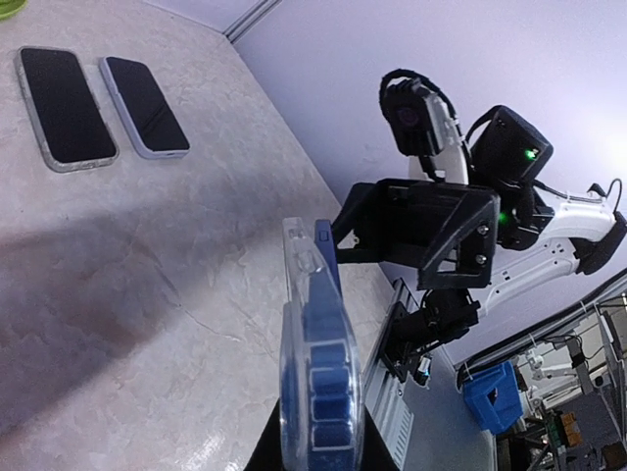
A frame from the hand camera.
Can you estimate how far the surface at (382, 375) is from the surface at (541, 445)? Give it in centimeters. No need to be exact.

387

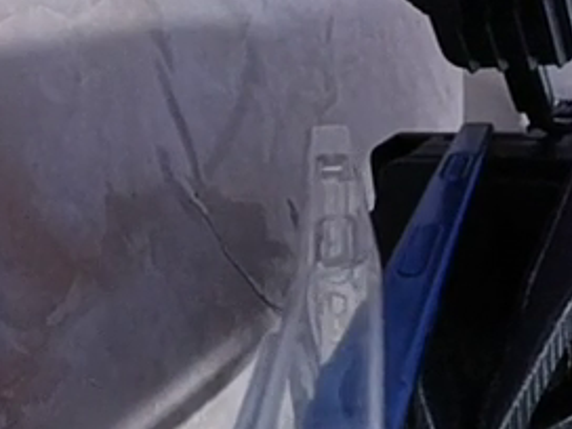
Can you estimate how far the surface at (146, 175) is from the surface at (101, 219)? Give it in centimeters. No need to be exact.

2

